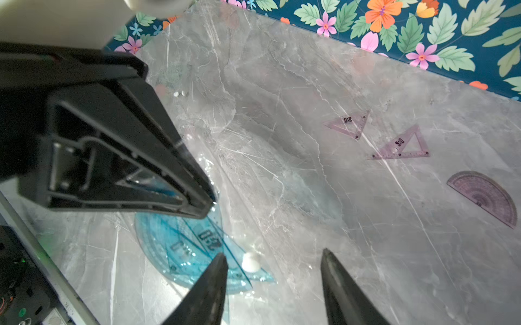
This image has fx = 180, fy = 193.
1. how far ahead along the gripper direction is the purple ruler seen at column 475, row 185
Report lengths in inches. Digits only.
7.7
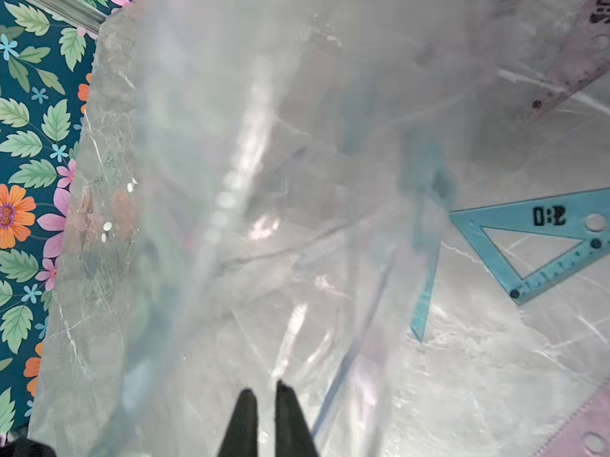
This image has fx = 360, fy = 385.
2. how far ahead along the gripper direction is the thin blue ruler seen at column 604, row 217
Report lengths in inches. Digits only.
4.6
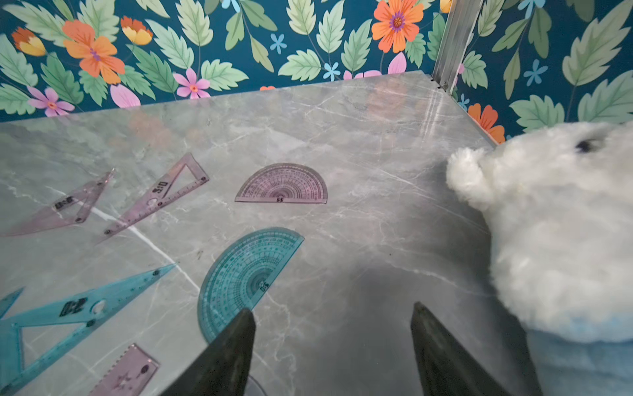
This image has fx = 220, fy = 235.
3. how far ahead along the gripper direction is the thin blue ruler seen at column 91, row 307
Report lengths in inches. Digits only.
2.3
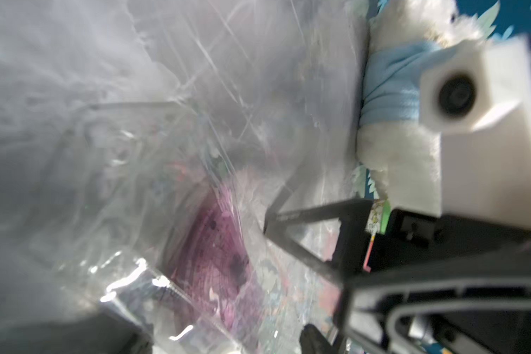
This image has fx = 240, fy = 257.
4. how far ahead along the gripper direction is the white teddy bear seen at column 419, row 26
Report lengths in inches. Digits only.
10.8
